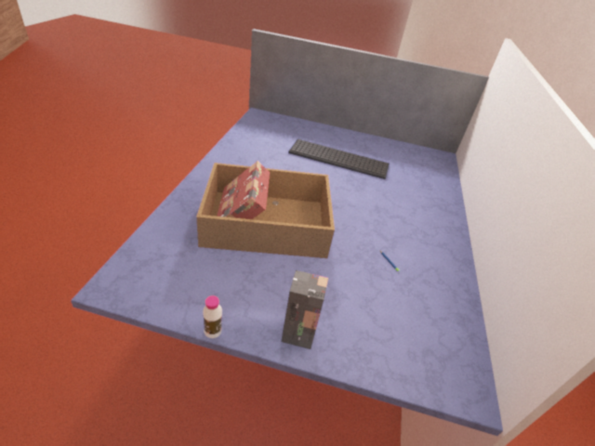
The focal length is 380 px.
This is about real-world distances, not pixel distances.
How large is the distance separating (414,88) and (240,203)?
3.524 ft

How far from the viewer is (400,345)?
97.4 centimetres

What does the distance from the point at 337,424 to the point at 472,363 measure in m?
0.835

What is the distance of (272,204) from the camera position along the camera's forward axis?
1.358 m

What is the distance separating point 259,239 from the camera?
3.715ft

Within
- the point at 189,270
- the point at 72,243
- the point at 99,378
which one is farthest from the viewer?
the point at 72,243

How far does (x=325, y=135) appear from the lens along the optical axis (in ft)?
6.052

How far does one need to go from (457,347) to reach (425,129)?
116.0 cm

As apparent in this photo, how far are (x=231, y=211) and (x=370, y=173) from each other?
698 millimetres

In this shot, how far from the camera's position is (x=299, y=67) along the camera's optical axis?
1798 millimetres

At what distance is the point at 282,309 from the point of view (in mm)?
1013

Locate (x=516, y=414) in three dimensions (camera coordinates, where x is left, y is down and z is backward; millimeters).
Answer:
(-464, 407, -802)

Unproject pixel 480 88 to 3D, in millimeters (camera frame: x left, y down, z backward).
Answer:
(-803, -590, -1664)

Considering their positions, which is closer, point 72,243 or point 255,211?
point 255,211

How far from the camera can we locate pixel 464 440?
3.298 ft

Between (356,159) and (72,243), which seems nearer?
(356,159)

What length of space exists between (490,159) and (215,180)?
0.980 metres

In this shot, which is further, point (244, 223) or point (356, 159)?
point (356, 159)

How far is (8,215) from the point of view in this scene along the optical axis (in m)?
2.280

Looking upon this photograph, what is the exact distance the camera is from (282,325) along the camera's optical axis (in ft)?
3.198

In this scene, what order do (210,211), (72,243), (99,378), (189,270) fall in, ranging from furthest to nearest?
(72,243) > (99,378) > (210,211) > (189,270)

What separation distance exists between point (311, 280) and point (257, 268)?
0.307m

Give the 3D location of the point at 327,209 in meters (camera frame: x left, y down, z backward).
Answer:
(-0.097, -0.043, -1.211)
